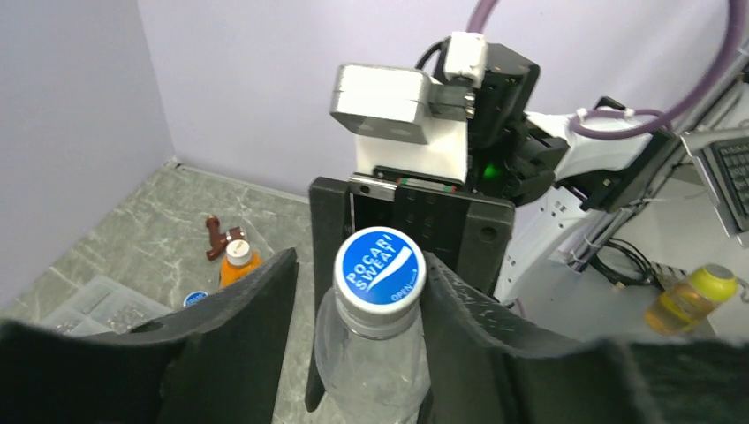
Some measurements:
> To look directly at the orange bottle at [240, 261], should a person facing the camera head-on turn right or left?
Right
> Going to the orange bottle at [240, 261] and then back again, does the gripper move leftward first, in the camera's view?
Yes
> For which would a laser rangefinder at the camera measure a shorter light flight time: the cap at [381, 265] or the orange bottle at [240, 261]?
The cap
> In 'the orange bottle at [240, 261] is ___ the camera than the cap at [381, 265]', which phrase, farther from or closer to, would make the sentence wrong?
Closer to
